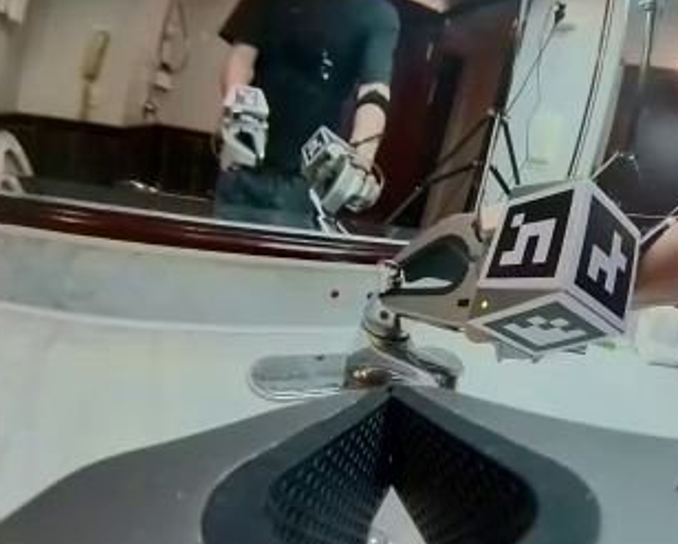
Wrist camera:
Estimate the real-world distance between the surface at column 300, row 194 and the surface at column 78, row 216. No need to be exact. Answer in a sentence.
It comes to 0.78 m.
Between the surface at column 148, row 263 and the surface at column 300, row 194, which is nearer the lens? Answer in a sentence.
The surface at column 148, row 263 sits closer.
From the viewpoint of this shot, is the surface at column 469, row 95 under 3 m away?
yes
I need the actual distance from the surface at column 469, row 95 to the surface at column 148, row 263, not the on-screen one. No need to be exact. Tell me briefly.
Around 2.03 m, point to point.
